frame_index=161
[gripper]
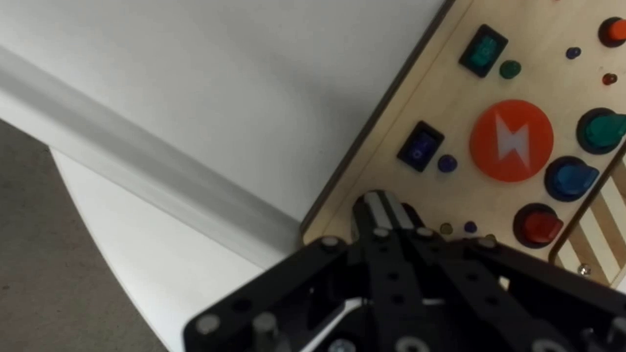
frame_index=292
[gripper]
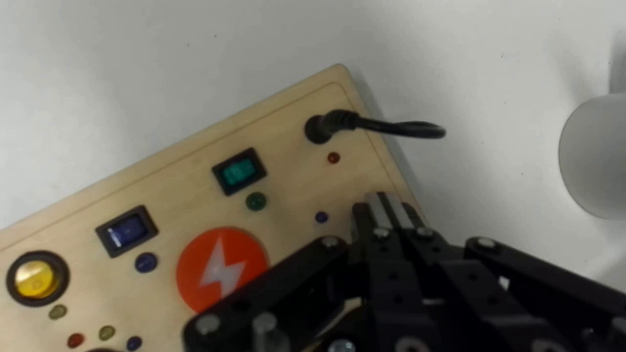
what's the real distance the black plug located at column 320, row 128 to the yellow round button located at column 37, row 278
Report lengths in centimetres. About 13.2 cm
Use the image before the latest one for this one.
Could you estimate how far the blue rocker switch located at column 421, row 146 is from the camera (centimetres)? About 17.1 cm
